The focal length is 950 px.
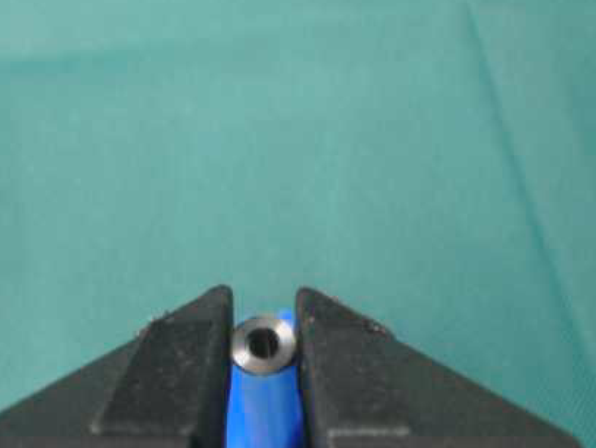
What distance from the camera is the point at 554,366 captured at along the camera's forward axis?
0.855ft

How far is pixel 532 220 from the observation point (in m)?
0.286

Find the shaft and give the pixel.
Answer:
(268, 396)

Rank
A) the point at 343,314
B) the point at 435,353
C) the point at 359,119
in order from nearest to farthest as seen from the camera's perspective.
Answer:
the point at 343,314 < the point at 435,353 < the point at 359,119

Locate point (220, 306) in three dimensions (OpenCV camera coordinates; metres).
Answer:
(-0.011, 0.012, 0.138)

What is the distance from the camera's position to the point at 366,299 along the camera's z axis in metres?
0.273

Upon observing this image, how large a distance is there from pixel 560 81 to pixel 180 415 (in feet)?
0.804

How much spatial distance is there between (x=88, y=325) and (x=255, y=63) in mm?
107

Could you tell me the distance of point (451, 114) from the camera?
12.13 inches

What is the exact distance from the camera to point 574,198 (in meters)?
0.290

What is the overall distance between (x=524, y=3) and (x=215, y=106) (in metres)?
0.113

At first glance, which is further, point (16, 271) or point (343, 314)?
point (16, 271)

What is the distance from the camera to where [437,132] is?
304 millimetres

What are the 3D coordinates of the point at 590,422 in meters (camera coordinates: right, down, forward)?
(0.077, 0.052, 0.252)

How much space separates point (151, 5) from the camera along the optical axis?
1.098 ft

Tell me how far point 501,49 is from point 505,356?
0.112m

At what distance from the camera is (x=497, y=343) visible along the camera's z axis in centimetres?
26.5
